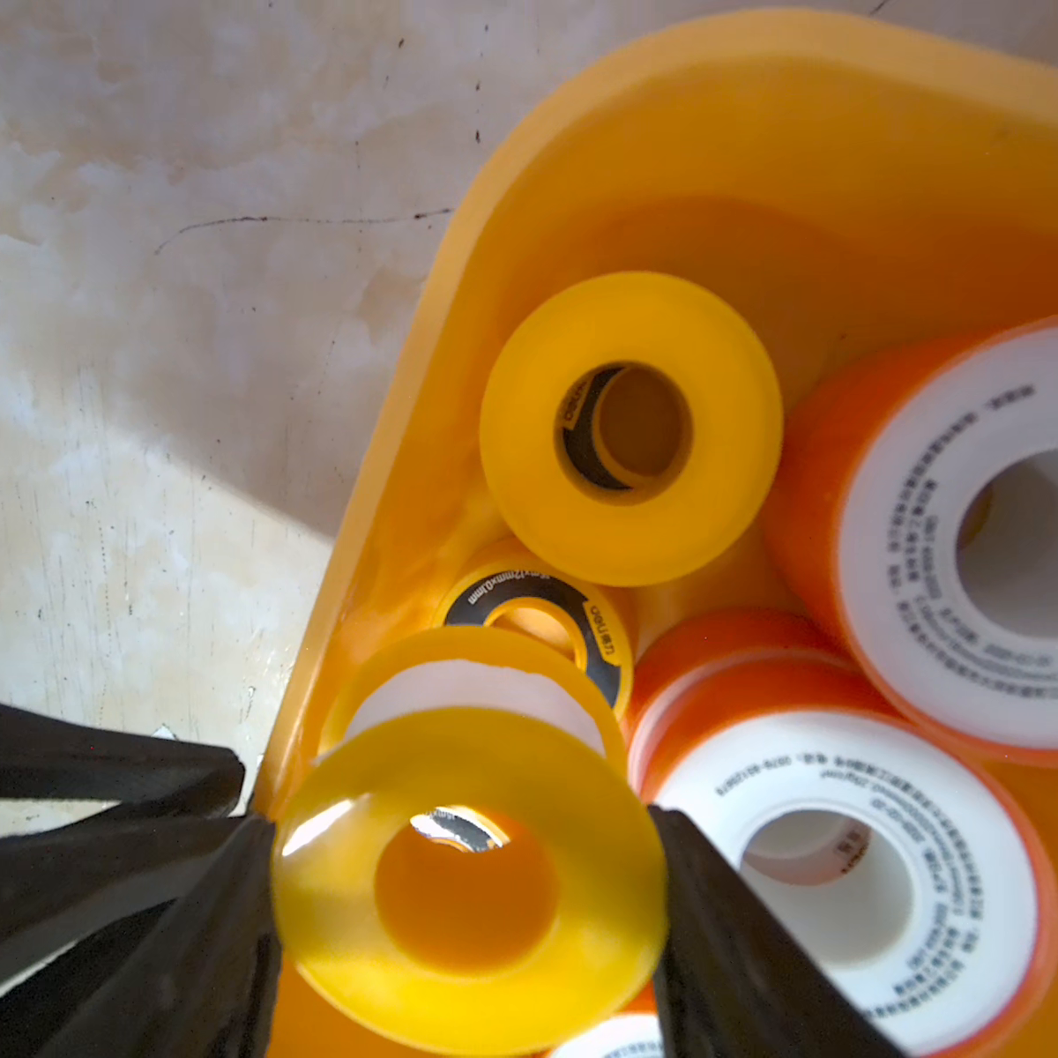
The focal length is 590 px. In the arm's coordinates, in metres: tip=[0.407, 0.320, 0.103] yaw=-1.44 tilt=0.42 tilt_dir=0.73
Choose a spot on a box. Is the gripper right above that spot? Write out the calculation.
Box: at (829, 108)
Where the gripper would land: (539, 655)
Gap right in the image ≈ 0.053 m
Gap up in the image ≈ 0.113 m
Image right, in the arm's axes = (cos(yaw), sin(yaw)) = (cos(-1.44), sin(-1.44)) = (0.130, -0.991)
Image up, in the arm's axes = (-sin(yaw), cos(yaw)) = (0.991, 0.130)
Move = gap right * image right + gap up * image up = 0.053 * (0.130, -0.991) + 0.113 * (0.991, 0.130) = (0.119, -0.038) m
Goal = tip + move = (0.407, 0.320) + (0.119, -0.038) = (0.526, 0.282) m
Length of the move = sqrt(0.119^2 + (-0.038)^2) = 0.125 m
Lined up (within 0.02 m)? 0.125 >= 0.02, so no
